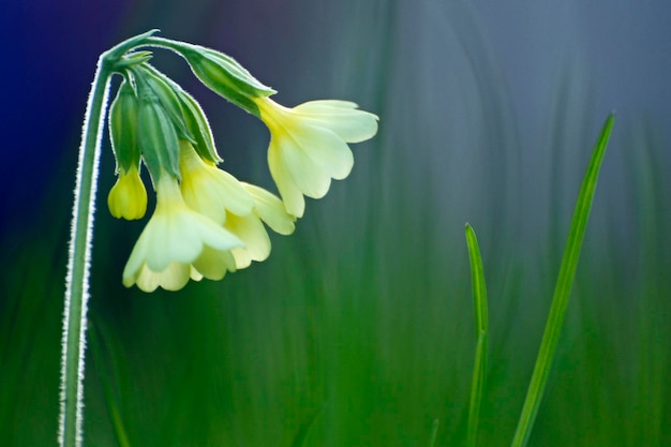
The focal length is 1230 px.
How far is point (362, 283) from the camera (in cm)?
21.7
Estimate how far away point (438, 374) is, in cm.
22.0
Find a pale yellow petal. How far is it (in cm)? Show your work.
Location: (340, 119)
Opposite edges: (294, 107), (376, 130)
Apparent size = sqrt((376 - 294)**2 + (130 - 107)**2) = 85 px
Actual size ~ 1.2 cm
Distance = focal length * actual size / apparent size = 1230 * 1.2 / 85 = 17.4 cm
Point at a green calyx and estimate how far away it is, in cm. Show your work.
Location: (220, 74)
Opposite edges: (150, 38), (268, 95)
Apparent size = sqrt((268 - 150)**2 + (95 - 38)**2) = 131 px
Actual size ~ 1.8 cm
Distance = focal length * actual size / apparent size = 1230 * 1.8 / 131 = 16.9 cm
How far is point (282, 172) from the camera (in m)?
0.169
